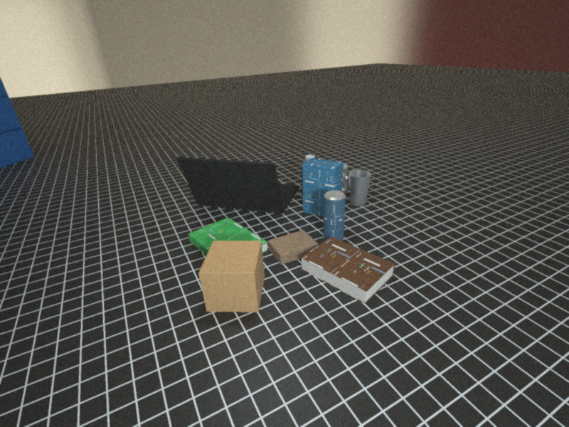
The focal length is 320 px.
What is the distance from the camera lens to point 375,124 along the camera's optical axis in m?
1.95

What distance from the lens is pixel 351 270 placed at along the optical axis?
0.70m

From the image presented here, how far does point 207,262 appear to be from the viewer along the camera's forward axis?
63.2 cm

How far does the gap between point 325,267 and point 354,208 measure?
0.36 metres

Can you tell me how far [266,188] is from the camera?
942 millimetres

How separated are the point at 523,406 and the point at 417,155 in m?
1.13

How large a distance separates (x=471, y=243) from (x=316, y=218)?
0.41m

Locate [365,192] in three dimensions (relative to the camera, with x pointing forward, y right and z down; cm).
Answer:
(100.9, 25.5, -6.6)

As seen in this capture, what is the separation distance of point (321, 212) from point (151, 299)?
0.52m

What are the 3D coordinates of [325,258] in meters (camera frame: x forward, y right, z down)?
(0.737, 0.093, 0.103)

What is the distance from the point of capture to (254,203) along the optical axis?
3.292ft

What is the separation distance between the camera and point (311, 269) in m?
0.73

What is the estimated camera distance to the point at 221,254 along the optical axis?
2.145 feet

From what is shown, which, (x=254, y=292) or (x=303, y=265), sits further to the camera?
(x=303, y=265)

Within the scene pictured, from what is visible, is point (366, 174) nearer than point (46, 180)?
Yes

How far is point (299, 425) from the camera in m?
0.45

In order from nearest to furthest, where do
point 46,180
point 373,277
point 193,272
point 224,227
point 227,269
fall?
point 227,269
point 373,277
point 193,272
point 224,227
point 46,180

